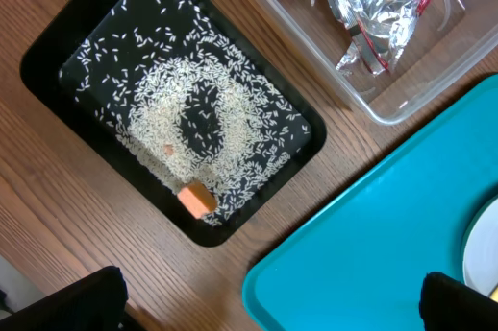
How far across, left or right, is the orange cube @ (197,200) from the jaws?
left 7.9cm
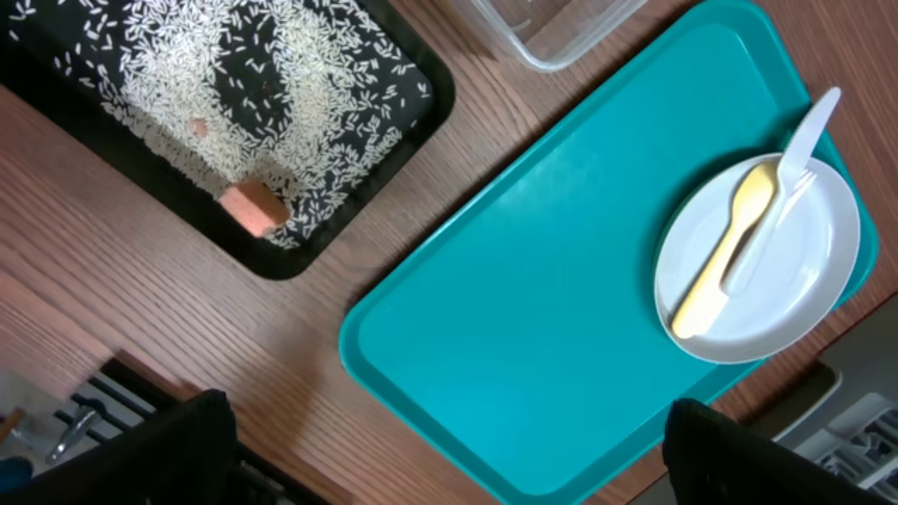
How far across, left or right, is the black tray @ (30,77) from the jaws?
left 25.9cm
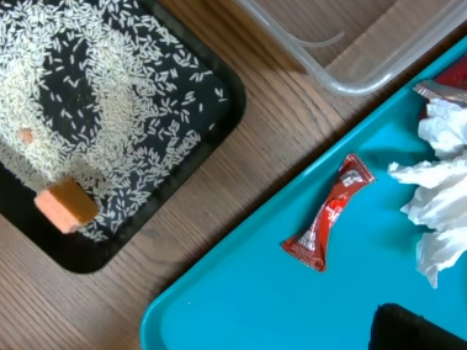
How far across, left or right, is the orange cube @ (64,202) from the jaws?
left 8.5cm
